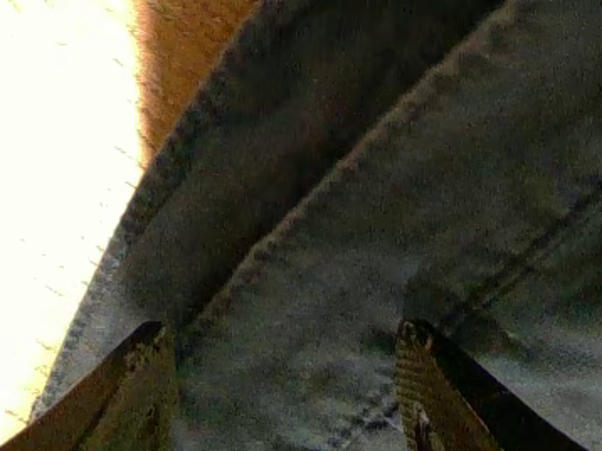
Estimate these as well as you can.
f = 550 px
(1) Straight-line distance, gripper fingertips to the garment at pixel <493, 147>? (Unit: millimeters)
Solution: 55 mm
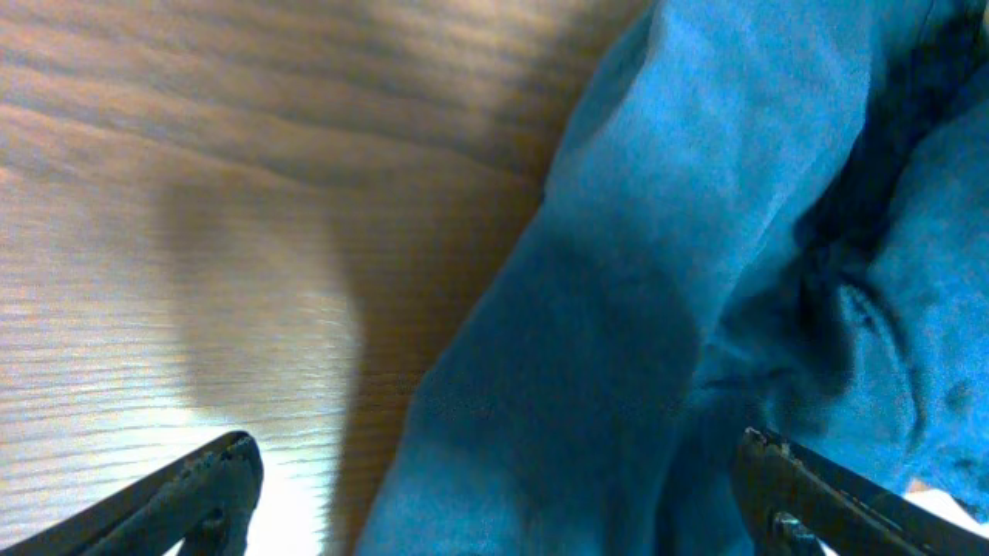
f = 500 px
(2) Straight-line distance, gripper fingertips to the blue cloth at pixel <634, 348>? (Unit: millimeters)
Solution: 38 mm
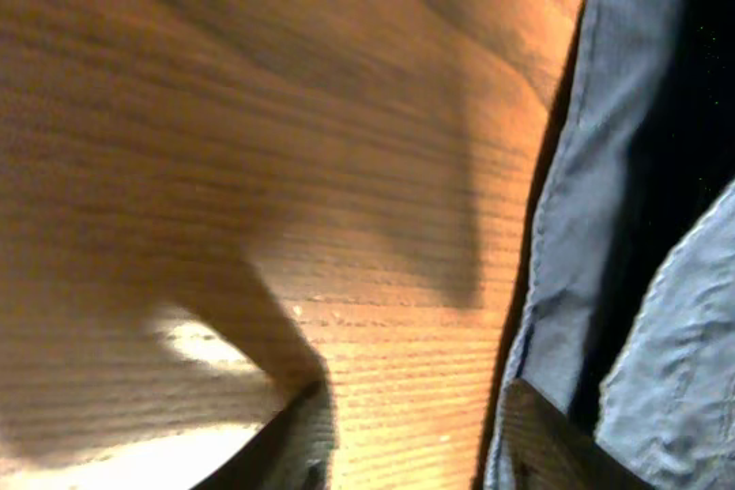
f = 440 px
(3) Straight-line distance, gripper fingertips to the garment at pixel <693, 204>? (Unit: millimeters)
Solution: 102 mm
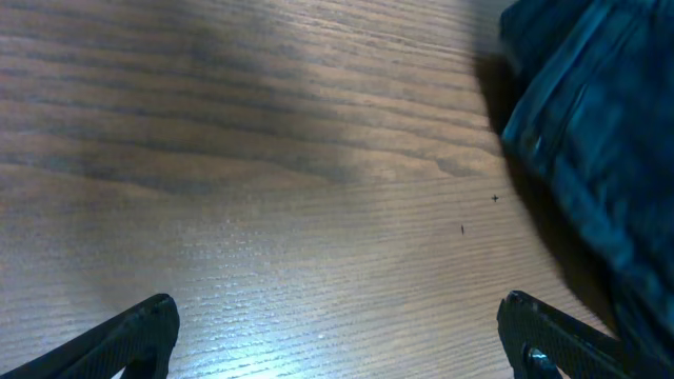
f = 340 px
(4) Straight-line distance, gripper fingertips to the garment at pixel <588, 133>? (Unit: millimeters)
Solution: 197 mm
